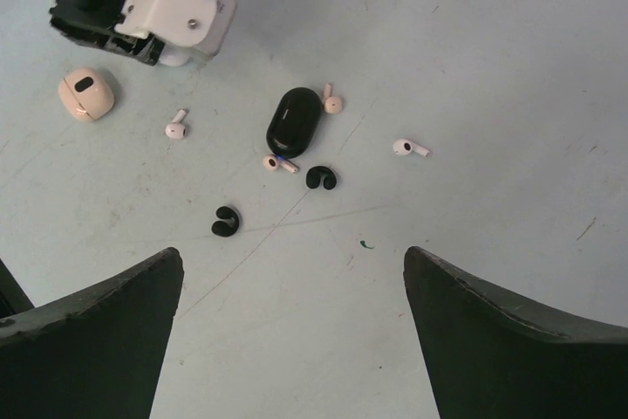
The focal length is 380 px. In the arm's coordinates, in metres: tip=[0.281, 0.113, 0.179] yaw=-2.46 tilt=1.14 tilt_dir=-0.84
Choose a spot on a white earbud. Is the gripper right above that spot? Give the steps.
White earbud: pixel (404, 146)
Spot straight below the gripper: (313, 282)
Gap right in the picture ≈ 0.080 m
Gap up in the picture ≈ 0.113 m
Picture right, in the arm's axes = (cos(yaw), sin(yaw)) = (cos(-2.46), sin(-2.46)) = (-0.777, -0.630)
Picture up, in the arm's axes = (-sin(yaw), cos(yaw)) = (0.630, -0.777)
Move = gap right × picture right + gap up × picture up = 0.080 × (-0.777, -0.630) + 0.113 × (0.630, -0.777) = (0.009, -0.138) m
Target = tip + move = (0.281, 0.113) + (0.009, -0.138) = (0.290, -0.025) m
Distance to move = √(0.009² + (-0.138)²) = 0.138 m
Lined up (within 0.02 m)? 0.138 ≥ 0.02, so no
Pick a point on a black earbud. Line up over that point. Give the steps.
Black earbud: pixel (223, 227)
Spot straight below the gripper: (313, 282)
Gap right in the picture ≈ -0.077 m
Gap up in the picture ≈ 0.047 m
Picture right, in the arm's axes = (cos(yaw), sin(yaw)) = (cos(-2.46), sin(-2.46)) = (-0.777, -0.630)
Picture up, in the arm's axes = (-sin(yaw), cos(yaw)) = (0.630, -0.777)
Move = gap right × picture right + gap up × picture up = -0.077 × (-0.777, -0.630) + 0.047 × (0.630, -0.777) = (0.089, 0.012) m
Target = tip + move = (0.281, 0.113) + (0.089, 0.012) = (0.370, 0.125) m
Distance to move = √(0.089² + 0.012²) = 0.090 m
Already lined up (within 0.02 m)? 0.090 ≥ 0.02, so no
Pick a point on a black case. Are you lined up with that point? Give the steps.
Black case: pixel (293, 126)
Spot straight below the gripper: (313, 282)
Gap right in the picture ≈ -0.014 m
Gap up in the picture ≈ 0.131 m
Picture right, in the arm's axes = (cos(yaw), sin(yaw)) = (cos(-2.46), sin(-2.46)) = (-0.777, -0.630)
Picture up, in the arm's axes = (-sin(yaw), cos(yaw)) = (0.630, -0.777)
Move = gap right × picture right + gap up × picture up = -0.014 × (-0.777, -0.630) + 0.131 × (0.630, -0.777) = (0.093, -0.093) m
Target = tip + move = (0.281, 0.113) + (0.093, -0.093) = (0.374, 0.020) m
Distance to move = √(0.093² + (-0.093)²) = 0.132 m
Lined up (within 0.02 m)? 0.132 ≥ 0.02, so no
